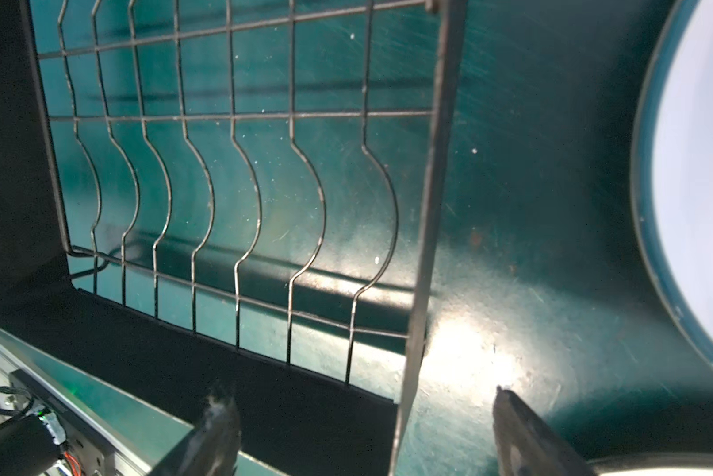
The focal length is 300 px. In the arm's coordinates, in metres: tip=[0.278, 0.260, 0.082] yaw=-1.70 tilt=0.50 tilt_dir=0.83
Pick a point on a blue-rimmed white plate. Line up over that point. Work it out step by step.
Blue-rimmed white plate: pixel (703, 204)
Going straight down, the gripper lands at: (408, 319)
Gap right in the image ≈ 0.097 m
Gap up in the image ≈ 0.060 m
Image right, in the arm's axes = (cos(yaw), sin(yaw)) = (cos(-1.70), sin(-1.70)) = (-0.129, -0.992)
Image up, in the arm's axes = (-sin(yaw), cos(yaw)) = (0.992, -0.129)
Move = gap right * image right + gap up * image up = 0.097 * (-0.129, -0.992) + 0.060 * (0.992, -0.129) = (0.047, -0.104) m
Goal = tip + move = (0.278, 0.260) + (0.047, -0.104) = (0.325, 0.156) m
Length of the move = sqrt(0.047^2 + (-0.104)^2) = 0.114 m
Lined up before the move (within 0.02 m)? 0.114 >= 0.02, so no
